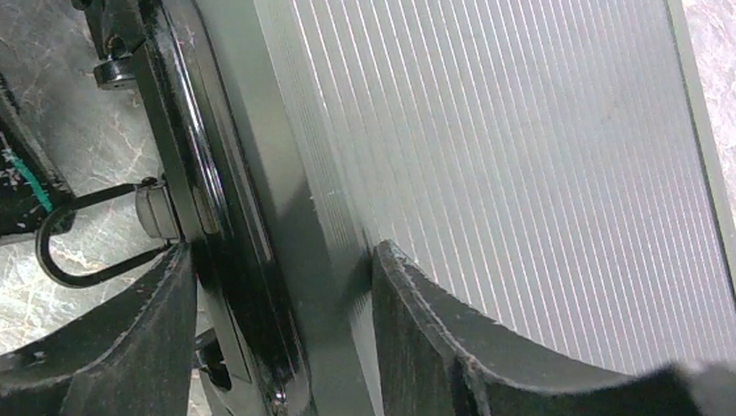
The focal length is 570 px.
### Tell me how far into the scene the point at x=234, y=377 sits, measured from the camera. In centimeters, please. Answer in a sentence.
The point at x=234, y=377 is at a depth of 15.2 centimeters.

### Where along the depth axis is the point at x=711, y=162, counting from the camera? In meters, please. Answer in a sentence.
Looking through the camera, the point at x=711, y=162 is about 0.250 meters away.

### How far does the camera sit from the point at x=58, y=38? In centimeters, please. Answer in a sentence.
From the lens, the point at x=58, y=38 is about 19.6 centimeters away.

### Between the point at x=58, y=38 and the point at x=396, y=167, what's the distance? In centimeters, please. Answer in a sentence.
A string stretched from the point at x=58, y=38 to the point at x=396, y=167 would measure 13.7 centimeters.

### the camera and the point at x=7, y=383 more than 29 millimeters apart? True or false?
true

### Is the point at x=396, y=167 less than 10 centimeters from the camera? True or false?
false

